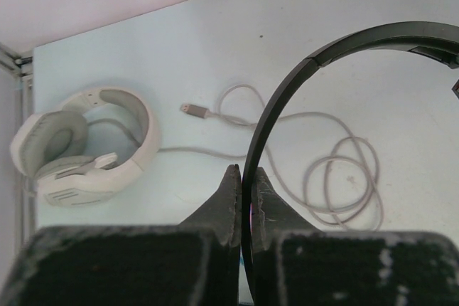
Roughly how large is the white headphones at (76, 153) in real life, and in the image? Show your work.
Actual size ≈ 19.6 cm
Endpoints: (28, 177), (154, 116)
Size in the image = √((154 - 28)² + (177 - 116)²) = 140 px
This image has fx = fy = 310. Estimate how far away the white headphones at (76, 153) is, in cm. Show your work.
Depth = focal length · actual size / size in the image = 310 · 19.6 / 140 = 43.4 cm
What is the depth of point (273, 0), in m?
0.593
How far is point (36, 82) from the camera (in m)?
0.583
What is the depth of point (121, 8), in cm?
59.4
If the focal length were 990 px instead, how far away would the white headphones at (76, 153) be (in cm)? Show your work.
Depth = focal length · actual size / size in the image = 990 · 19.6 / 140 = 138.6 cm
